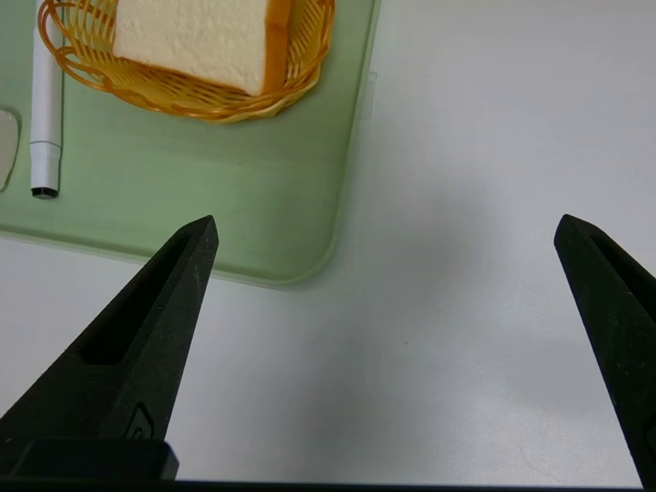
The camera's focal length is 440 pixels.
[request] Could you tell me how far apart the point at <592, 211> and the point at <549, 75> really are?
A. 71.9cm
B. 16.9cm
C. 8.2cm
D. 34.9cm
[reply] C
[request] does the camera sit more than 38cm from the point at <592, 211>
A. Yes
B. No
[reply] B
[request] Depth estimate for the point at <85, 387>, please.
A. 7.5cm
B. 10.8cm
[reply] A
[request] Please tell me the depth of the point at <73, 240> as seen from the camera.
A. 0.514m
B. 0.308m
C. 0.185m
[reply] B
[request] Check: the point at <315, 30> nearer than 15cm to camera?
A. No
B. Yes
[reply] A
